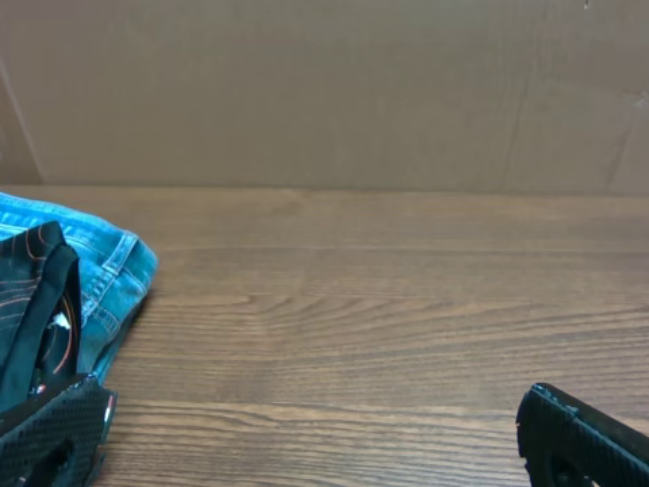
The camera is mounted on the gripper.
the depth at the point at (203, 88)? 558 millimeters.
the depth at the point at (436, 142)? 585 millimeters.
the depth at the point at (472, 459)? 265 millimeters.
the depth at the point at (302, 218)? 540 millimeters.
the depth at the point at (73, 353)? 255 millimeters.
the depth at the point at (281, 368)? 327 millimeters.
